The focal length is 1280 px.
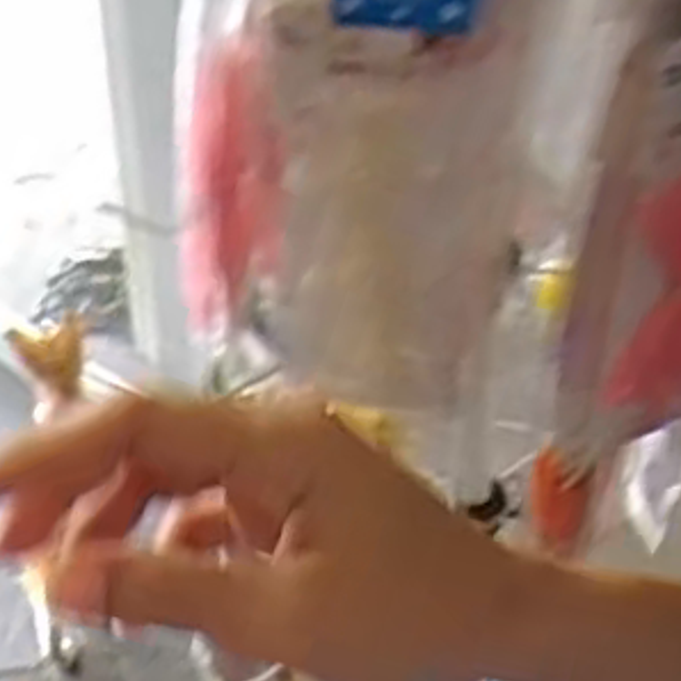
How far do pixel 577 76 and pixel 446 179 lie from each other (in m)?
0.210

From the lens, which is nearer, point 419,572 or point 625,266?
point 419,572

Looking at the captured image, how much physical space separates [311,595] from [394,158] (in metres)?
0.233

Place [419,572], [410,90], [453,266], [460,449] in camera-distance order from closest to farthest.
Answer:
[419,572]
[410,90]
[453,266]
[460,449]

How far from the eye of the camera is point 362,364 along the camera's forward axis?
0.579 meters

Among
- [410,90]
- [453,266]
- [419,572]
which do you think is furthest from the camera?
[453,266]

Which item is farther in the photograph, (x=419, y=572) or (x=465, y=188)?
(x=465, y=188)

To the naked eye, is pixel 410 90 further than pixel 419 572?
Yes

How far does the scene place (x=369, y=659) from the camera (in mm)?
315

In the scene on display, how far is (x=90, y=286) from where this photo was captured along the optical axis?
2263mm

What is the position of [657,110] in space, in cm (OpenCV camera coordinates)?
(11.2, -8.1, 45.9)

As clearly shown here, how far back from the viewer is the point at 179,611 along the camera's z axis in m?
0.304

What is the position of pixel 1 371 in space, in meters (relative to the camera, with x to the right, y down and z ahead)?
(-0.549, 0.054, 2.156)

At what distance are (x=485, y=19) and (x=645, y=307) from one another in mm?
135

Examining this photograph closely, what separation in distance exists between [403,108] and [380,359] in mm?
129

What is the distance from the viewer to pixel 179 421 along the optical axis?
1.004 feet

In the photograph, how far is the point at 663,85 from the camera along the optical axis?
0.454 m

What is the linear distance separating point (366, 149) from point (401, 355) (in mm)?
125

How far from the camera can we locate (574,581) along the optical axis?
0.338m

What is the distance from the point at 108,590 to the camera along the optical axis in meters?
0.303

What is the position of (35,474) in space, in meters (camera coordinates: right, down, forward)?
(-0.070, 0.031, 0.302)

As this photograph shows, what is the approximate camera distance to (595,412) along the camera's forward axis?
0.561 metres

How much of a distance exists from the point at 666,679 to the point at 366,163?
0.238 metres
